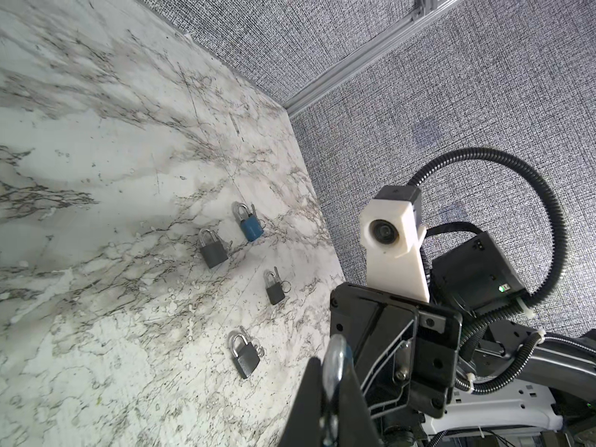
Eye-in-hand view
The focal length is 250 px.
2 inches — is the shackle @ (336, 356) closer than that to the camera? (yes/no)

no

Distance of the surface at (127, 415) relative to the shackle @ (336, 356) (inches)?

9.4 inches

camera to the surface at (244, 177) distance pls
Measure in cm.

49.0 centimetres

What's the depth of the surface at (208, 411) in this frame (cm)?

28.0 centimetres

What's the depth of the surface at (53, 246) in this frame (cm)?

23.4 centimetres

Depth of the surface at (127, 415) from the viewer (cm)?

22.8 centimetres

